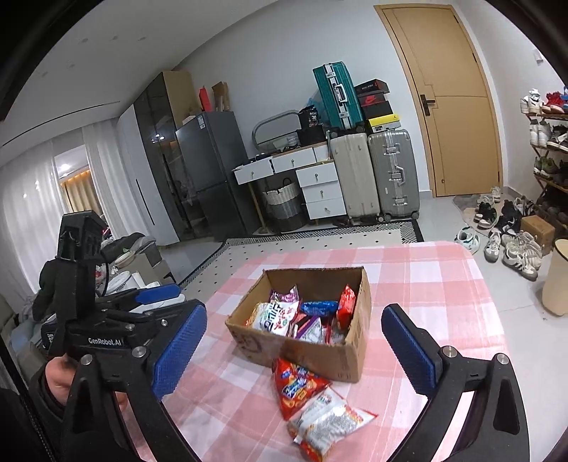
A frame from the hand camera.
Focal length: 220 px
From where this photo was taken, how far away is the spot at pixel (366, 83)? Roughly is fine. Use a full sentence.
The image puts the spot at pixel (366, 83) at a depth of 1.5m.
I need to know which of the spot at pixel (334, 120) and the spot at pixel (264, 349) is farther from the camera. Use a full sentence.
When the spot at pixel (334, 120) and the spot at pixel (264, 349) are compared by camera distance, the farther is the spot at pixel (334, 120).
Depth estimate for the spot at pixel (243, 211), please. Roughly is fine. Use a full sentence.
Along the camera's viewing axis, the spot at pixel (243, 211) is 2.3m out.
Which lies at the greater depth: the spot at pixel (272, 218) or the spot at pixel (356, 348)? Use a full sentence.
Ranking the spot at pixel (272, 218) and the spot at pixel (356, 348) by depth, the farther comes out as the spot at pixel (272, 218).
How far are the spot at pixel (356, 348) and the spot at pixel (366, 83) from each other? Roughly is fine. Use a full sentence.
Measured in 3D, the distance from the spot at pixel (356, 348) to the spot at pixel (366, 83) is 2.1m.
Give the 3D distance separating the spot at pixel (264, 349) and the spot at pixel (452, 142). Roughly is fine. Use a full sentence.
Measured point to point, the spot at pixel (264, 349) and the spot at pixel (452, 142) are 2.5m apart.
Could you estimate how far the spot at pixel (452, 142) is from the camera? Roughly is fine. Use a full sentence.
Relative to the camera, the spot at pixel (452, 142) sits at a depth of 1.6m.
Please compute the straight-line distance between the spot at pixel (334, 120) and the spot at pixel (272, 218). Roughly is fine. Use a full sentence.
In the real scene, the spot at pixel (334, 120) and the spot at pixel (272, 218) are separated by 1.2m, point to point.
